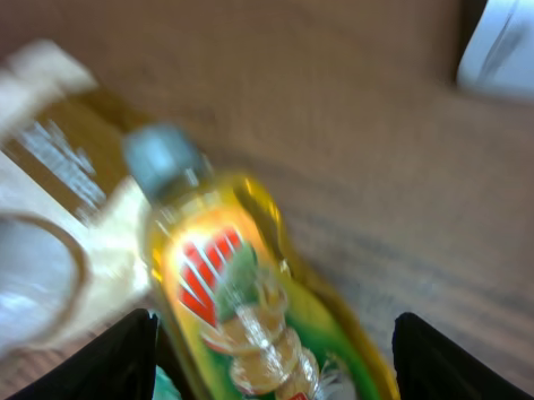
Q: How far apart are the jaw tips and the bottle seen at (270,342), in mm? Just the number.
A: 19
